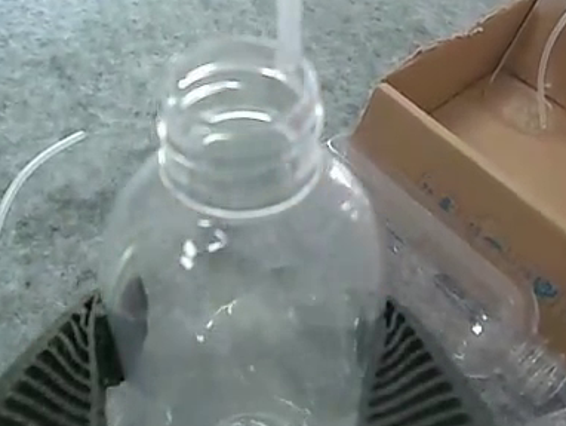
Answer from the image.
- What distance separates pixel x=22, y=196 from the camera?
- Around 25.3 centimetres.
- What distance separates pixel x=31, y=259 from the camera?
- Around 23.8 centimetres.
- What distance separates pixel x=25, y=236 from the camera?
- Around 24.3 centimetres.
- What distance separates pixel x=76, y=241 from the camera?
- Around 24.8 centimetres.
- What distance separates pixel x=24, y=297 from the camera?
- Around 22.9 centimetres.
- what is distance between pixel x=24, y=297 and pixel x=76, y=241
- Around 2.9 centimetres.
